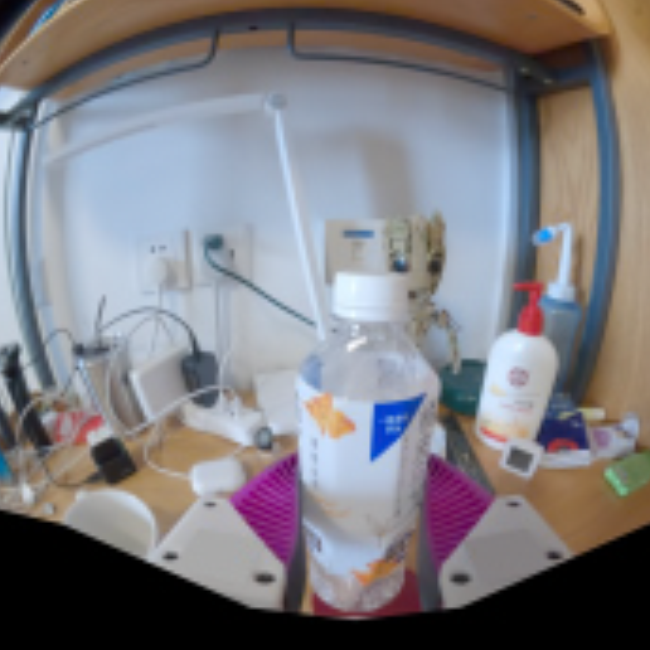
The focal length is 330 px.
the spot at (617, 179) z distance from camera: 247 mm
the spot at (96, 251) z distance from camera: 400 mm
the spot at (496, 194) z distance from camera: 456 mm
